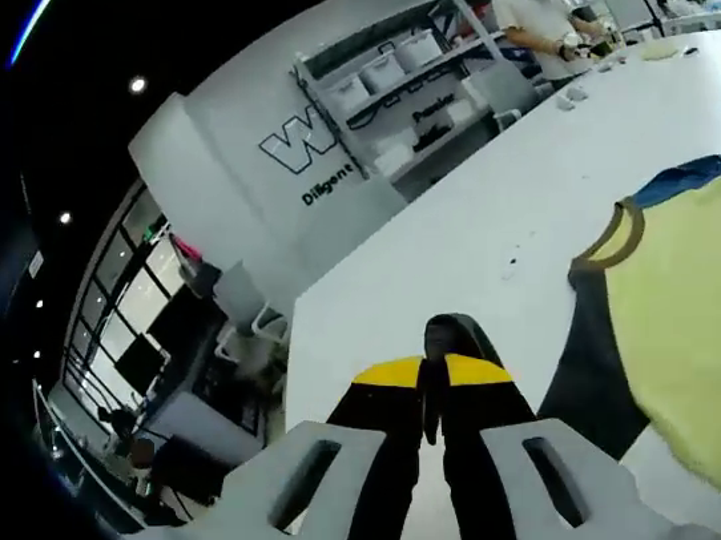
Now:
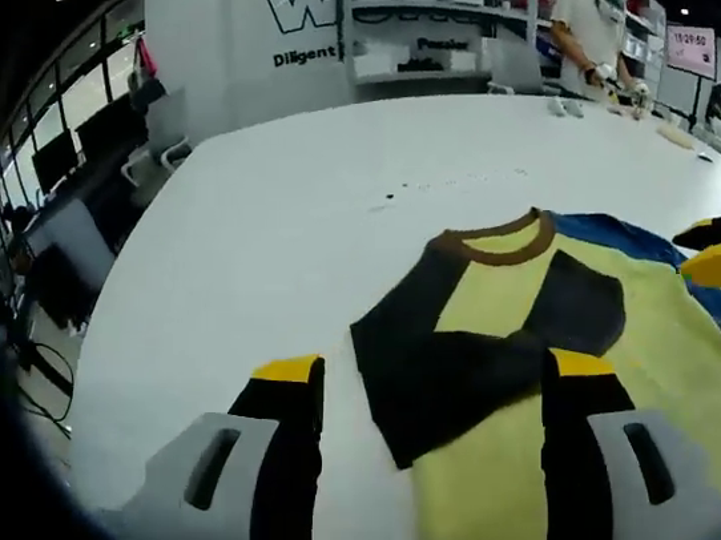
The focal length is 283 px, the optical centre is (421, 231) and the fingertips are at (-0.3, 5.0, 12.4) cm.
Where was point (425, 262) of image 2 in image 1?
[579, 291]
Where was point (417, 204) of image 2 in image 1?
[536, 253]
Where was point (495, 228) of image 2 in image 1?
[602, 236]
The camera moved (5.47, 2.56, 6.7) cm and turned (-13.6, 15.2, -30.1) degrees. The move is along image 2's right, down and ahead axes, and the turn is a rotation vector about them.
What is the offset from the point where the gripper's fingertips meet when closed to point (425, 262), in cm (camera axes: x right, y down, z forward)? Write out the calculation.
In image 1: (579, 291)
Lens distortion: too large to triangulate
Estimated depth ≈ 26.0 cm
Right of the camera = (x − centre x) × depth / focal length = (425 − 421) × 26.0 / 283 = 0.4 cm
Down from the camera = (y − centre y) × depth / focal length = (262 − 231) × 26.0 / 283 = 2.8 cm
From the fingertips = (right, down, depth) − fingertips = (0.4, 2.8, 26.0) − (-0.3, 5.0, 12.4) = (0.7, -2.2, 13.6) cm
Between the fingers? no
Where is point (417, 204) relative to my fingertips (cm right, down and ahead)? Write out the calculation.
In image 1: (536, 253)
Lens distortion: too large to triangulate
Estimated depth ≈ 35.4 cm
Right of the camera ≈ -0.6 cm
Down from the camera ≈ -3.5 cm
From the fingertips = (right, down, depth) − fingertips = (-0.6, -3.5, 35.4) − (-0.3, 5.0, 12.4) = (-0.3, -8.5, 23.0) cm
Between the fingers? no
